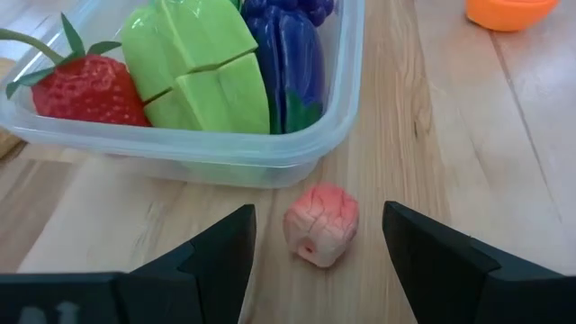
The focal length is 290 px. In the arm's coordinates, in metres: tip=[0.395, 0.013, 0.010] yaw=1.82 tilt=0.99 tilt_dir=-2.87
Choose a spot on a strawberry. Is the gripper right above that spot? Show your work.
Strawberry: at (85, 90)
Where the gripper would land: (317, 216)
Error right in the picture ≈ -0.076 m
Error up in the picture ≈ 0.026 m
Picture right, in the arm's axes = (cos(yaw), sin(yaw)) = (cos(1.82), sin(1.82)) = (-0.247, 0.969)
Picture up, in the arm's axes = (-sin(yaw), cos(yaw)) = (-0.969, -0.247)
Move = error right * picture right + error up * picture up = -0.076 * (-0.247, 0.969) + 0.026 * (-0.969, -0.247) = (-0.006, -0.080) m
Goal = tip + move = (0.395, 0.013) + (-0.006, -0.080) = (0.389, -0.067) m
Distance to move = sqrt((-0.006)^2 + (-0.080)^2) = 0.080 m
Lined up (within 0.02 m)? 0.080 >= 0.02, so no
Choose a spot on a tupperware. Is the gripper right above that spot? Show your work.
Tupperware: at (271, 153)
Where the gripper would land: (317, 216)
Error right in the picture ≈ -0.014 m
Error up in the picture ≈ 0.002 m
Picture right, in the arm's axes = (cos(yaw), sin(yaw)) = (cos(1.82), sin(1.82)) = (-0.247, 0.969)
Picture up, in the arm's axes = (-sin(yaw), cos(yaw)) = (-0.969, -0.247)
Move = error right * picture right + error up * picture up = -0.014 * (-0.247, 0.969) + 0.002 * (-0.969, -0.247) = (0.002, -0.014) m
Goal = tip + move = (0.395, 0.013) + (0.002, -0.014) = (0.397, -0.001) m
Distance to move = sqrt(0.002^2 + (-0.014)^2) = 0.014 m
Lined up (within 0.02 m)? 0.014 < 0.02, so yes
